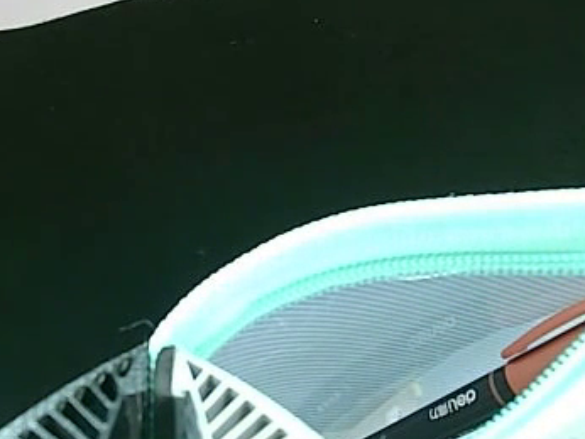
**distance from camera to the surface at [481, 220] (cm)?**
15.2 centimetres.

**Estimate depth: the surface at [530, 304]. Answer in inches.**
6.7 inches.

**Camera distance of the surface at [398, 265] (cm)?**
15.6 centimetres.

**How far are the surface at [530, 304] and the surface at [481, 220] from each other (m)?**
0.031 metres.

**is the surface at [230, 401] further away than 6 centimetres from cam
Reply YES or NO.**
YES.

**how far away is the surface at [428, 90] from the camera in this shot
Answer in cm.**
26.2 centimetres.

